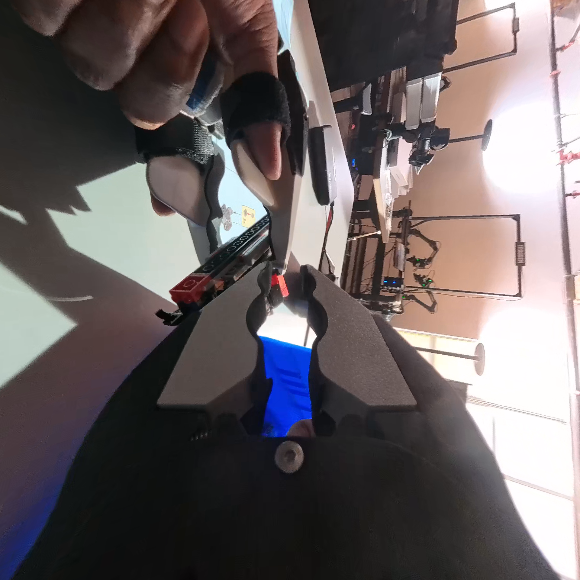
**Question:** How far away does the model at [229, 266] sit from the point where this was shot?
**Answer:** 5.8 in

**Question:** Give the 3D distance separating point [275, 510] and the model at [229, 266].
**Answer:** 4.7 in

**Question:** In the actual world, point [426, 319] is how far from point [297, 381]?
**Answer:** 151.3 in

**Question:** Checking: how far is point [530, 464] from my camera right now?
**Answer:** 109.4 in

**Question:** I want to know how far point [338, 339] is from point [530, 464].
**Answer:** 170.0 in

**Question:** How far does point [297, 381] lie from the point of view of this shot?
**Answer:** 10.7 in

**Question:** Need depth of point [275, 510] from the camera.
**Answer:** 1.7 in

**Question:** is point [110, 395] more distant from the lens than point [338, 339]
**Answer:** yes

